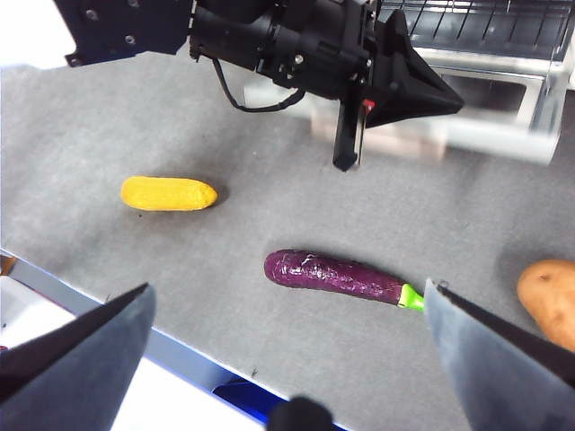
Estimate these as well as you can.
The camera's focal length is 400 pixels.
Would the gripper be moving away from the brown potato if it traveled left? Answer yes or no. yes
Seen from the wrist camera, is moving the brown potato toward the eggplant a move to the right or to the left? left
Would 300 mm of travel straight ahead put the fingertips short of the brown potato? Answer yes or no. no
